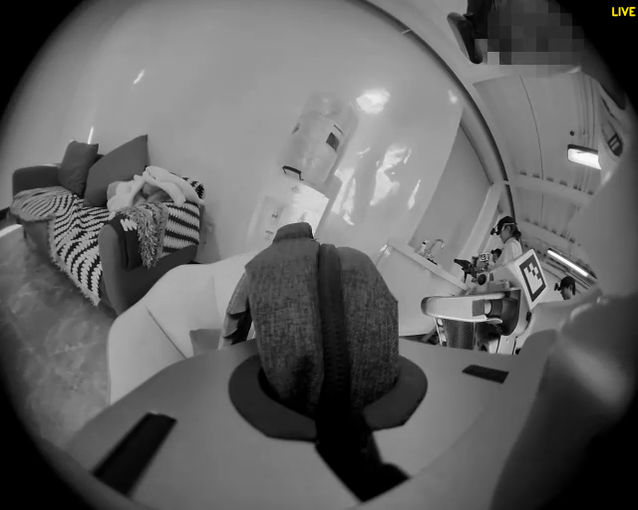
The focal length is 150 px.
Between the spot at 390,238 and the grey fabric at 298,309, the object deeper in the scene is the spot at 390,238.
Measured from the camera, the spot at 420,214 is 120.5 cm away.
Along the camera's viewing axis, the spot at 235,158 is 72.5 cm out.
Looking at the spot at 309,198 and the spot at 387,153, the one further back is the spot at 387,153.
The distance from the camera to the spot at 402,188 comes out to 105.6 cm.
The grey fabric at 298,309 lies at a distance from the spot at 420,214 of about 152.4 cm.
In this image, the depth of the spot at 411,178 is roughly 103.6 cm.
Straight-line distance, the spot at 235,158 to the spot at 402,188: 119.2 cm.
